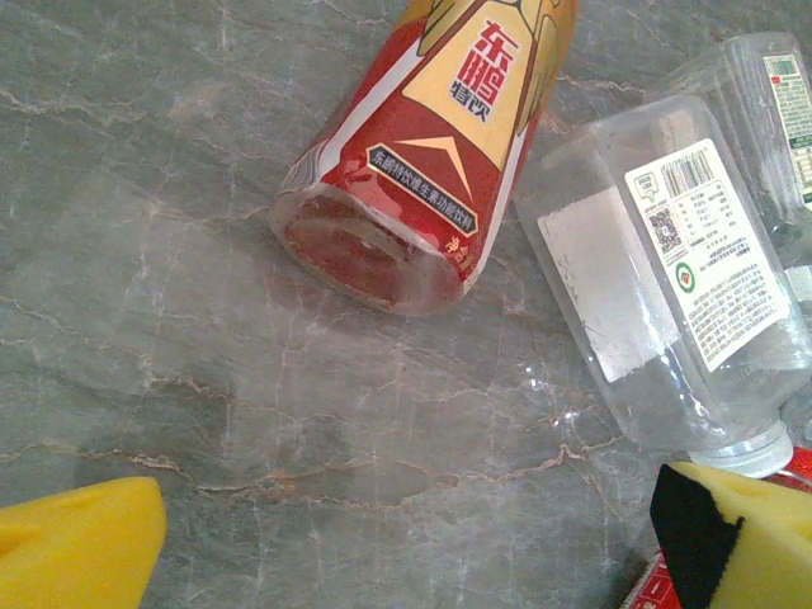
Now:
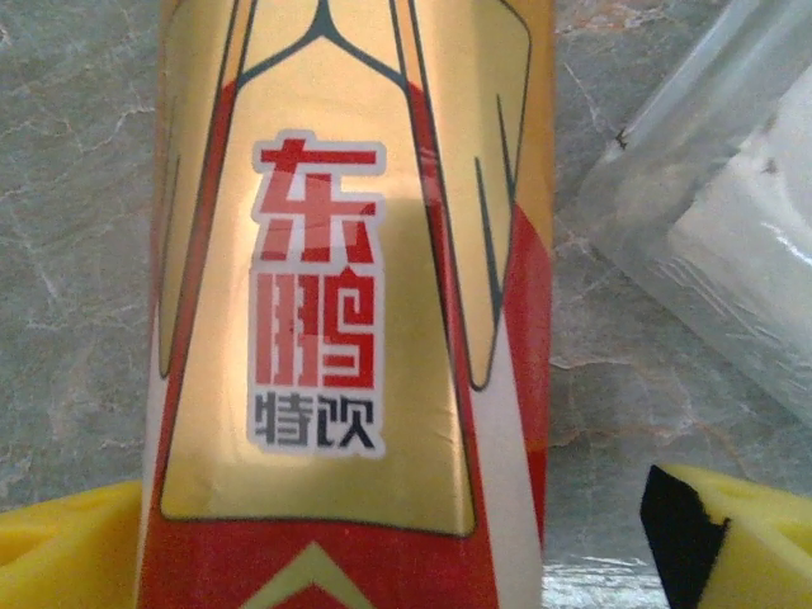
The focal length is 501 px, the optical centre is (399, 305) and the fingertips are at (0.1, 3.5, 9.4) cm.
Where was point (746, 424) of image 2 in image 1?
[544, 324]
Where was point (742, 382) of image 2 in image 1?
[550, 303]
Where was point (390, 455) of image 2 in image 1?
[488, 129]
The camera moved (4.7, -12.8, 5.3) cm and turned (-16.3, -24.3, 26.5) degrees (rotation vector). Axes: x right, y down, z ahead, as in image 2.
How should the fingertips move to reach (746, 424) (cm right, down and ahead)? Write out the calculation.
In image 1: (544, 324)
Lens distortion: small
With the camera's turn undone = (544, 324) rotated by (16.3, 24.3, -26.5) degrees = (787, 17)
Shift in y = 17 - 424 = -407 px
Pixels from centre = 17 - 305 = -288 px
Depth = (focal length * move down - pixels from centre * move ahead) / shift = (501 * (-12.8) - (-288) * 5.3) / (-407) = (-6412.8 - (-1526.4)) / (-407) = -4886.4 / (-407) = 12.0 cm
Right of the camera = (x - centre x) * depth / focal length = (746 - 399) * 12.0 / 501 = 8.3 cm
Down from the camera = (y - centre y) * depth / focal length = (424 - 305) * 12.0 / 501 = 2.9 cm
Offset = (right, down, depth) - fingertips = (8.3, 2.9, 12.0) - (0.1, 3.5, 9.4) = (8.2, -0.6, 2.6) cm
Is that point where the fingertips would close? no
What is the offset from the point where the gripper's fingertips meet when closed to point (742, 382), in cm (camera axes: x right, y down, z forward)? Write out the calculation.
In image 1: (550, 303)
Lens distortion: small
With the camera's turn undone = (550, 303) rotated by (16.3, 24.3, -26.5) degrees = (787, -15)
Shift in y = -15 - 382 = -397 px
Pixels from centre = -15 - 305 = -320 px
Depth = (focal length * move down - pixels from centre * move ahead) / shift = (501 * (-12.8) - (-320) * 5.3) / (-397) = (-6412.8 - (-1696)) / (-397) = -4716.8 / (-397) = 11.9 cm
Right of the camera: about 8.3 cm
Down from the camera: about 1.8 cm
Offset = (right, down, depth) - fingertips = (8.3, 1.8, 11.9) - (0.1, 3.5, 9.4) = (8.2, -1.7, 2.5) cm
Is that point where the fingertips would close? no
